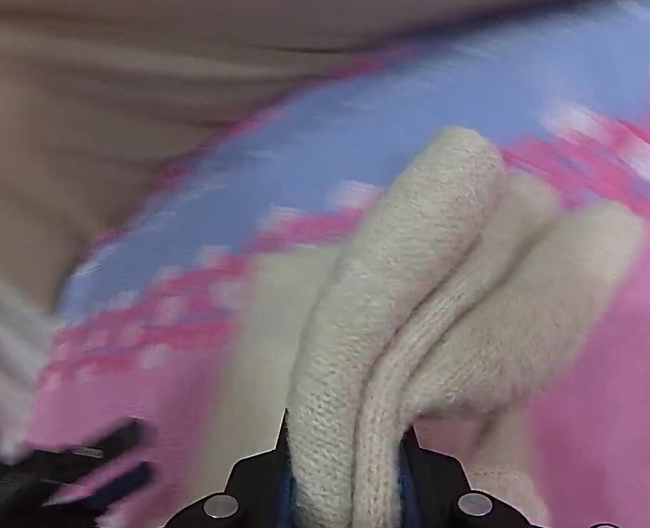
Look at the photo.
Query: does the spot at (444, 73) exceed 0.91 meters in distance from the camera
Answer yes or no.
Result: no
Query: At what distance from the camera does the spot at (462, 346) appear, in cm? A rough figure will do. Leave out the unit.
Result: 10
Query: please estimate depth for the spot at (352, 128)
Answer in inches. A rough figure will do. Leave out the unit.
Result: 17
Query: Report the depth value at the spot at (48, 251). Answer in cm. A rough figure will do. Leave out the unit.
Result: 78
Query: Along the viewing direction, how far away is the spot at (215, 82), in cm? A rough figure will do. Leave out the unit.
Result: 56
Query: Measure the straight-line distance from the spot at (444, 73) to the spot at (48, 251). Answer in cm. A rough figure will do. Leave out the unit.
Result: 80
